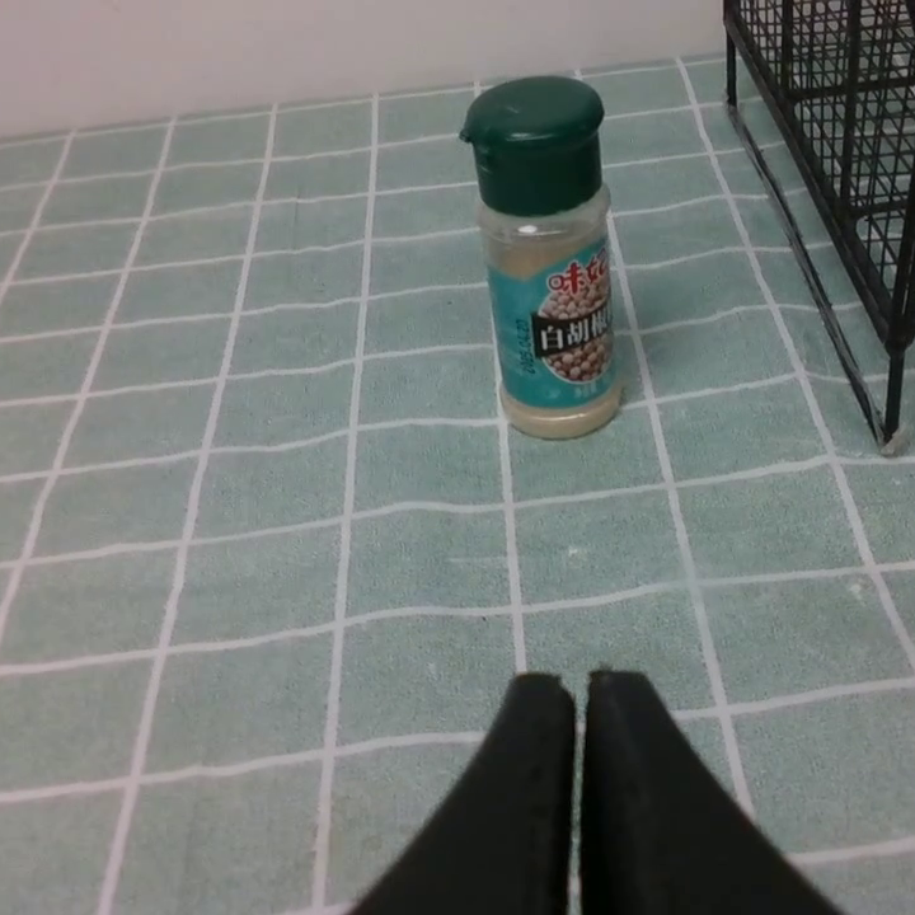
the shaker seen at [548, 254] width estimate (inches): 1.4
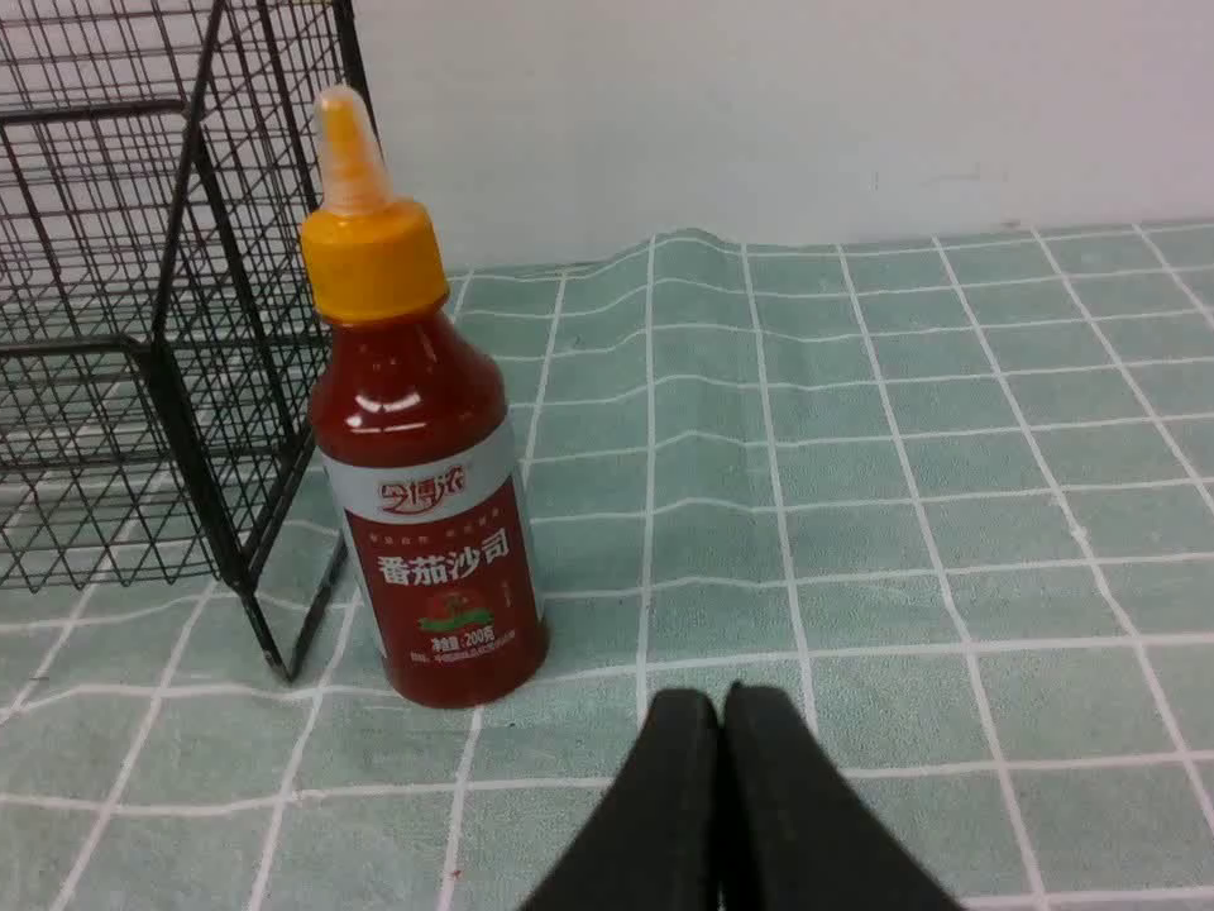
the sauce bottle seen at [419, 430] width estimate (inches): 1.9
